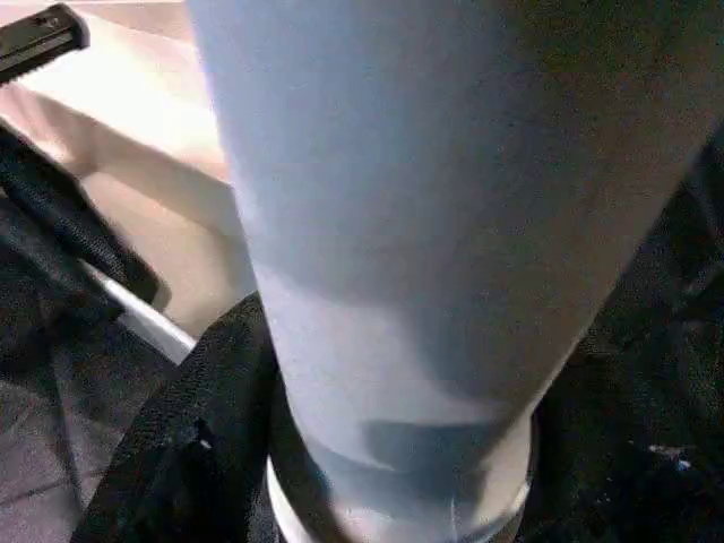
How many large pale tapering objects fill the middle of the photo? Just one.
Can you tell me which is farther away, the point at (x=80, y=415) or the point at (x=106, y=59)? The point at (x=106, y=59) is further.
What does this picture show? A close-up of a large, pale, smooth object that narrows toward the bottom, with dark material around its lower end and a tiled floor to the left.
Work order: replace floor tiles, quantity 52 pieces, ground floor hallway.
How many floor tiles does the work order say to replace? The work order says to replace 52 pieces.
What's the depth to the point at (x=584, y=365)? The camera is 78mm from the point at (x=584, y=365).
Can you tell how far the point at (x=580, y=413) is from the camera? Around 73mm.
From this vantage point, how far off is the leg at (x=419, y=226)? 44mm or so.
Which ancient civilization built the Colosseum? The ancient Romans built the Colosseum.
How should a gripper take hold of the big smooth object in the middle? Grip it evenly from both sides with gentle pressure, since its smooth, tapering surface could slip.
